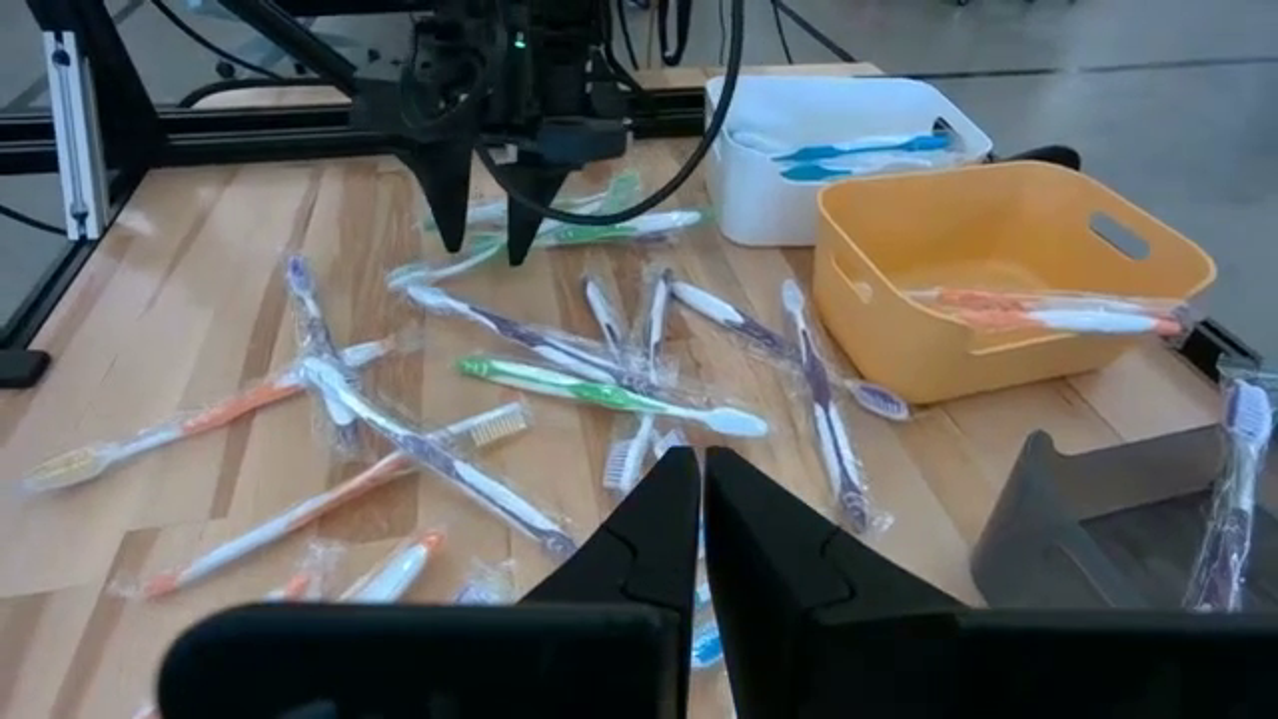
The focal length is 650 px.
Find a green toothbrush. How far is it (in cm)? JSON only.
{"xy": [522, 376], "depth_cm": 37.6}
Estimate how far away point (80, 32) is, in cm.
47.7
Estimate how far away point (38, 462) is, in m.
0.330
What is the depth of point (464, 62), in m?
0.357
